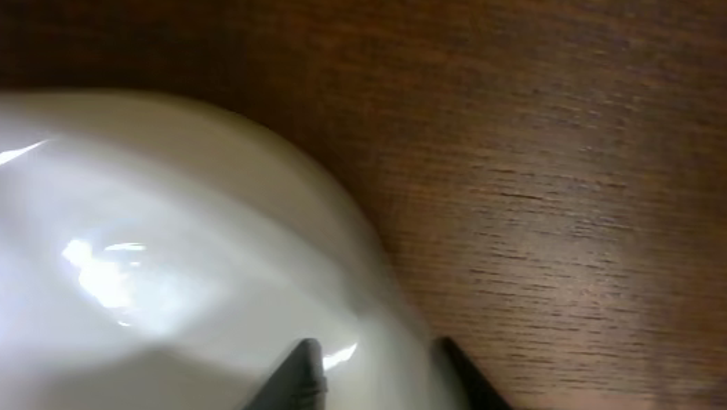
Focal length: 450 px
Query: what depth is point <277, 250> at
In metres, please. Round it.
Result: Maybe 0.09 metres.
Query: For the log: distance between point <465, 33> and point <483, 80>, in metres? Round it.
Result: Straight line: 0.01 metres.
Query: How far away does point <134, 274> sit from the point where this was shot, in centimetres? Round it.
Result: Around 9 centimetres.
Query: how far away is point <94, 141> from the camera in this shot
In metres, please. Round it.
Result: About 0.08 metres.
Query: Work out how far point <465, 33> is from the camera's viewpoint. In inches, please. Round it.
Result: Its depth is about 3 inches.
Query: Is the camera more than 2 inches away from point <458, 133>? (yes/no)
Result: yes
